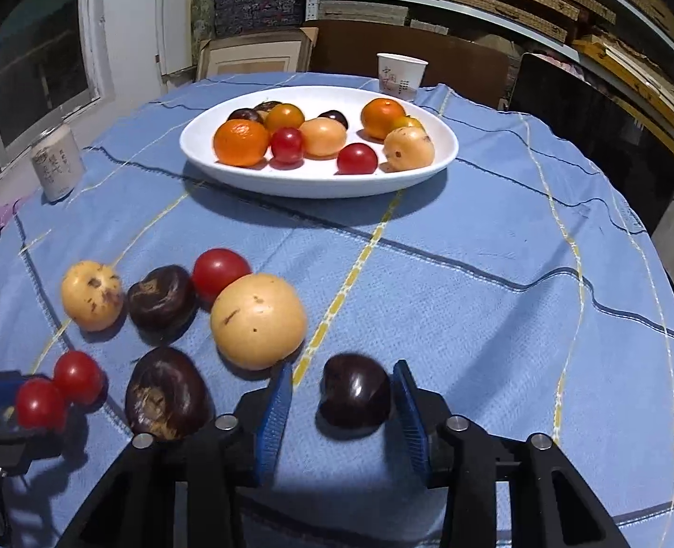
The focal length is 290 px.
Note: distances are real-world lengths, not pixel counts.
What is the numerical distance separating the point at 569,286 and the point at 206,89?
0.64 metres

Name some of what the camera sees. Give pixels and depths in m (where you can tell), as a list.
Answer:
- dark purple fruit (355, 390): 0.096 m
- white plate (318, 183): 0.164 m
- paper cup (399, 76): 0.336 m
- pale bottle (56, 163)

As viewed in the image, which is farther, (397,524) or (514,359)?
(514,359)

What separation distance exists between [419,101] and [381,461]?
49.2 centimetres

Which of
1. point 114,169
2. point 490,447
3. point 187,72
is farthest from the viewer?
point 187,72

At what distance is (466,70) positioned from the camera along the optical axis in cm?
88.5

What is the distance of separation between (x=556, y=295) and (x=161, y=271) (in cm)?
23.3

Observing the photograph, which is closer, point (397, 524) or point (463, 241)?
point (397, 524)

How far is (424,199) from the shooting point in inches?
8.65

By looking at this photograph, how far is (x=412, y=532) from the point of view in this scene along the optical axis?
78 mm

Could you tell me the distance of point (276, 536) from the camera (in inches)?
3.02

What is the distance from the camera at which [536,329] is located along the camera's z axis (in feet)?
0.44

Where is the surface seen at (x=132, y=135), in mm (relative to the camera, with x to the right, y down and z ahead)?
(-300, -210, 314)

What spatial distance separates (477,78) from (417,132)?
1.11 m

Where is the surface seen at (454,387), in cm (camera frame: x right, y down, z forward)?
(5.6, 5.3, 12.2)

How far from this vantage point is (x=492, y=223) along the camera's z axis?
0.680ft

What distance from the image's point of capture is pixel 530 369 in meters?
0.12

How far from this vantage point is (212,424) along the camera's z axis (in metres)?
0.07
